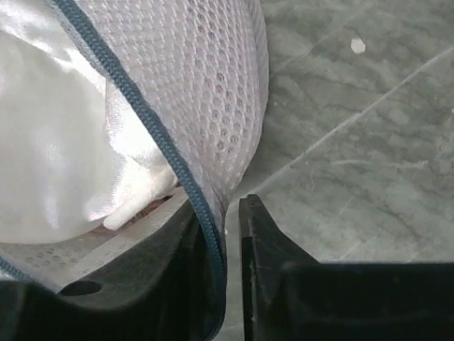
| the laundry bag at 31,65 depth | 17.4 centimeters. |
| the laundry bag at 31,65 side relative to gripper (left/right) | Left. |
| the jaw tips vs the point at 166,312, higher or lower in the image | Higher. |
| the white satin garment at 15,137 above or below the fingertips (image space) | Above. |
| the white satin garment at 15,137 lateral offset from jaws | Left by 7.9 centimeters. |
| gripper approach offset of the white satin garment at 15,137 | 3.1 centimeters. |
